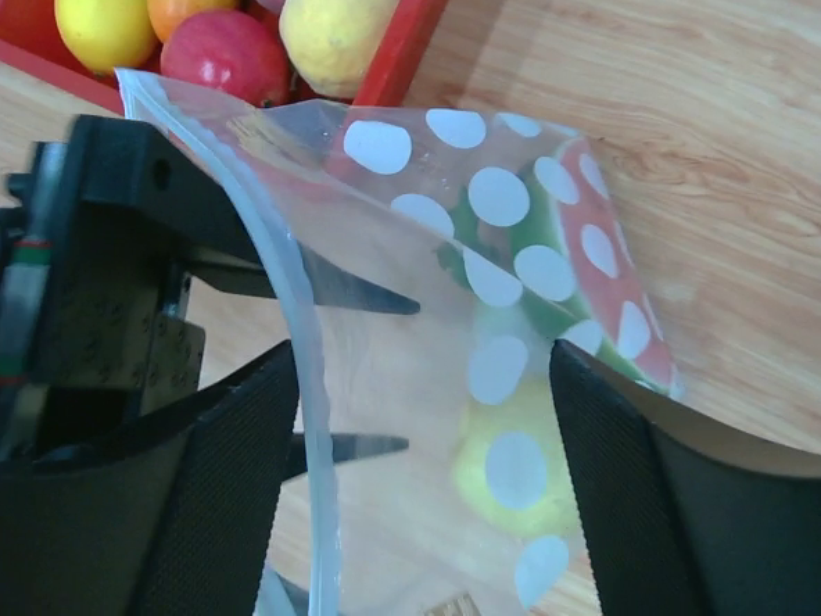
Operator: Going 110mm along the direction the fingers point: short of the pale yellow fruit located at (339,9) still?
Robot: Yes
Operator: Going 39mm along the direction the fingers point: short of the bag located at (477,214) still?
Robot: Yes
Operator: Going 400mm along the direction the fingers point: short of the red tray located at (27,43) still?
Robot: No
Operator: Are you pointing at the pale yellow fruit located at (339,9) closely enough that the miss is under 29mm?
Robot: No
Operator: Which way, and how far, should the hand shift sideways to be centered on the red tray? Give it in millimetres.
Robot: 289mm left
